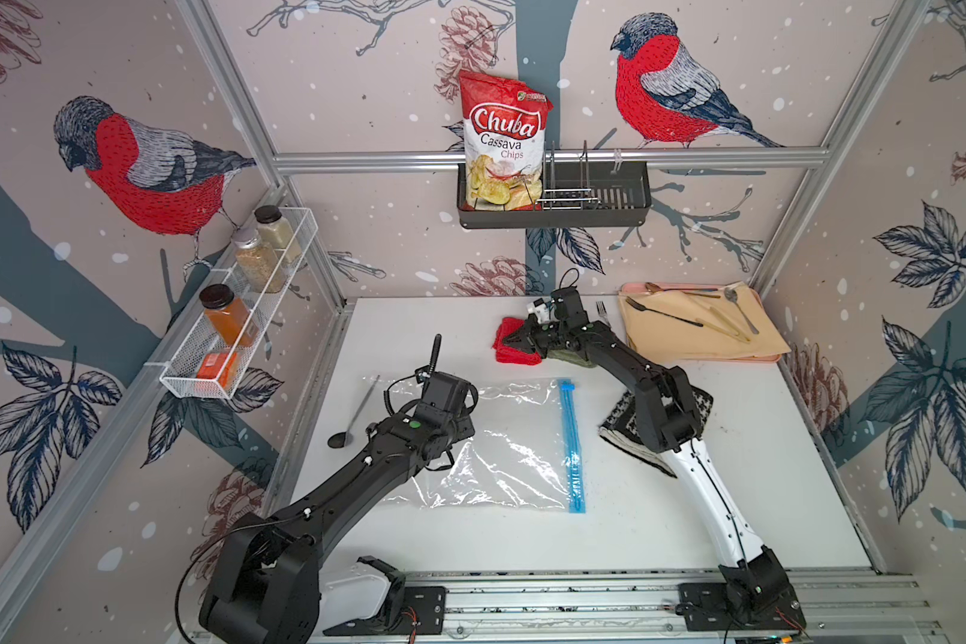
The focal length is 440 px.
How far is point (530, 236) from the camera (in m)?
1.163
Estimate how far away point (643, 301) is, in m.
1.228
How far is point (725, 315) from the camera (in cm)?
118.2
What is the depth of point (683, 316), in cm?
118.1
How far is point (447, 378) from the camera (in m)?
0.677
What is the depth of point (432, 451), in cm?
61.6
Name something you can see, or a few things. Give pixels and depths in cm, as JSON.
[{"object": "clear plastic vacuum bag", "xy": [521, 453], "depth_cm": 87.7}, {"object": "black white houndstooth scarf", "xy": [621, 426], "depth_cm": 92.9}, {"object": "beige tongs", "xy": [739, 333], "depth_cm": 114.5}, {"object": "pink tray", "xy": [644, 286], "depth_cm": 125.3}, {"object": "beige cloth napkin", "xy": [727, 321], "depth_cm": 117.0}, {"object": "silver spoon", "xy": [730, 294], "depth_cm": 122.8}]
